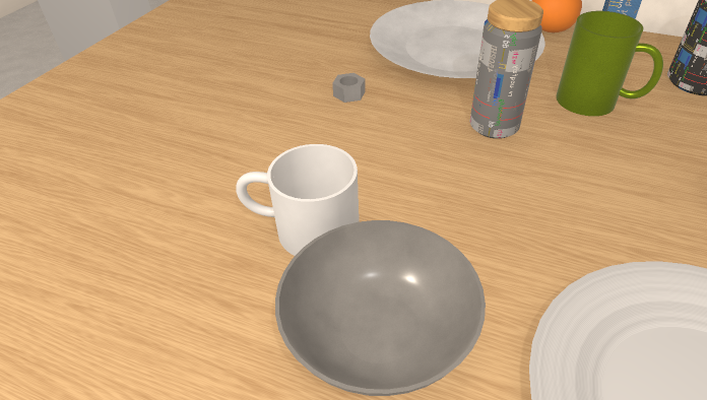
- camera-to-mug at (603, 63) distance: 596 millimeters
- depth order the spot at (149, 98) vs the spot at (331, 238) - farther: the spot at (149, 98)
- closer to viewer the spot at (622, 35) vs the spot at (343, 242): the spot at (343, 242)
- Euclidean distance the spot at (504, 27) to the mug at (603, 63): 160 millimeters
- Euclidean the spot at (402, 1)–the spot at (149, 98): 480 millimeters
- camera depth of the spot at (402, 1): 926 millimeters
